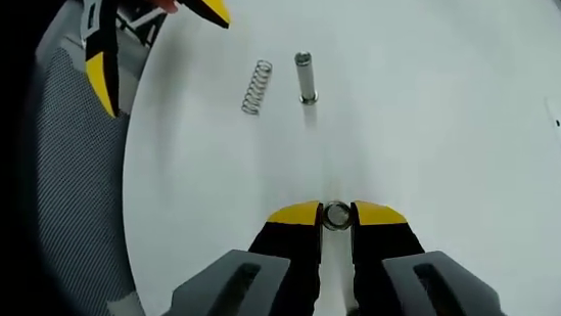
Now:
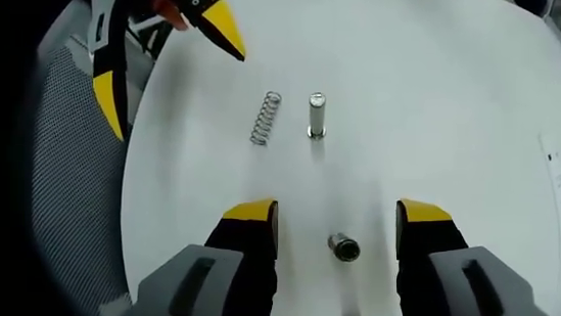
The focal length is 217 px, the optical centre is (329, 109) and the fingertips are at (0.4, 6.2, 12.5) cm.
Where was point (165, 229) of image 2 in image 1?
[167, 212]
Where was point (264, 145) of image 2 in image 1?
[256, 114]
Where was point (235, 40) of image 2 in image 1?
[219, 9]
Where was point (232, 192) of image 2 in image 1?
[227, 166]
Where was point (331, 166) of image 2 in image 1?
[325, 132]
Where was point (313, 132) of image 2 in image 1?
[304, 97]
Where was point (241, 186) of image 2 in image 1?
[237, 161]
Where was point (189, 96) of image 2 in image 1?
[184, 78]
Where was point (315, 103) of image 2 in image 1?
[301, 61]
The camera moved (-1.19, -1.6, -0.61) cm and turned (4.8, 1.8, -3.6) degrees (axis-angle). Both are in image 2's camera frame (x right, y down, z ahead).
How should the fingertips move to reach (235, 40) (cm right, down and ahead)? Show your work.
Match in image 1: (219, 9)
Lens distortion: too large to triangulate
Depth by eye ~ 13.9 cm
Right of the camera ~ -6.7 cm
Down from the camera ~ -4.9 cm
From the fingertips = (right, down, depth) - fingertips = (-6.7, -4.9, 13.9) - (0.4, 6.2, 12.5) = (-7.1, -11.1, 1.4) cm
Between the fingers? no
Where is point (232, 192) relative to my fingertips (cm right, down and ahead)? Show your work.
Match in image 1: (227, 166)
Lens distortion: large, but it mostly cancels out here
Corrected for the turn = (227, 166) rotated by (-4.8, -1.8, 3.6) degrees = (212, 180)
Parallax in x = 212 - 232 = -20 px
Pixels from centre = 212 - 329 = -117 px
Depth = (focal length * move right - pixels from centre * move ahead) / parallax = (217 * (-1.19) - (-117) * (-0.61)) / (-20) = (-258.23 - 71.37) / (-20) = -329.6 / (-20) = 16.5 cm
Right of the camera ~ -8.5 cm
Down from the camera ~ 7.2 cm
From the fingertips = (right, down, depth) - fingertips = (-8.5, 7.2, 16.5) - (0.4, 6.2, 12.5) = (-8.9, 1.0, 4.0) cm
Between the fingers? no
